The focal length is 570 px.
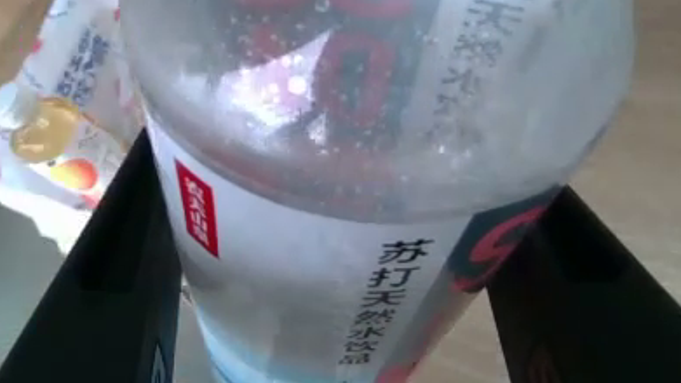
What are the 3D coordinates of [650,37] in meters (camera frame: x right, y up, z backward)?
(0.257, 0.130, -0.499)

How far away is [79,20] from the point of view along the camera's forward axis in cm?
61.0

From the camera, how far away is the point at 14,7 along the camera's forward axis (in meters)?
0.880

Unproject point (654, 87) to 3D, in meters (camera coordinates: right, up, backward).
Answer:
(0.245, 0.083, -0.474)

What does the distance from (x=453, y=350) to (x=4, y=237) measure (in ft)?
5.624

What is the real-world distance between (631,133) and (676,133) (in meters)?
0.029

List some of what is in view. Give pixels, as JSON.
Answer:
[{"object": "bottle", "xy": [394, 129]}]

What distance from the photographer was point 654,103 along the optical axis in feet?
1.533

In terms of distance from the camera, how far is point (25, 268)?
1.602 meters

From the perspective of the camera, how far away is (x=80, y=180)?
19.74 inches

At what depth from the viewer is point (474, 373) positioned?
40.5 cm

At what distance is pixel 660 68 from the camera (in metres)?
0.481

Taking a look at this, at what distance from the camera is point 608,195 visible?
1.442 ft
